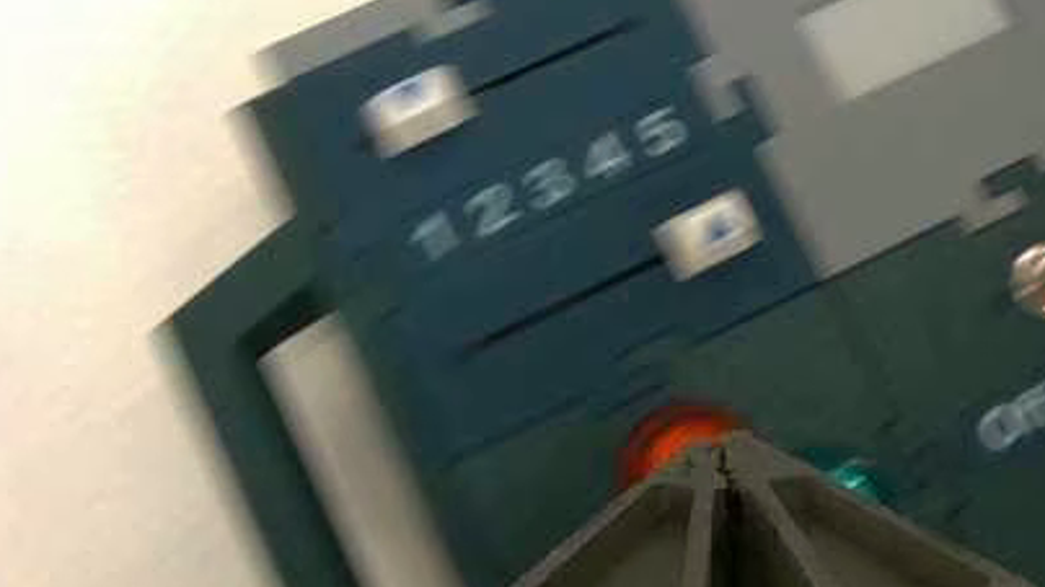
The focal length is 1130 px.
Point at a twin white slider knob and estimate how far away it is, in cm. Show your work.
Location: (409, 107)
Edges: (368, 131), (463, 89)
Size in the image = sqrt((463 - 368)^2 + (131 - 89)^2) = 104 px
Actual size: about 2.4 cm
Distance = focal length * actual size / size in the image = 1130 * 2.4 / 104 = 26.1 cm
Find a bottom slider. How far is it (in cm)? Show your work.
Location: (710, 236)
Edges: (665, 257), (752, 212)
Size in the image = sqrt((752 - 665)^2 + (257 - 212)^2) = 98 px
Actual size: about 2.4 cm
Distance = focal length * actual size / size in the image = 1130 * 2.4 / 98 = 27.7 cm
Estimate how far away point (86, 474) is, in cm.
33.8
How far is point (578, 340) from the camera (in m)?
0.264
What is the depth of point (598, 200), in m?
0.270
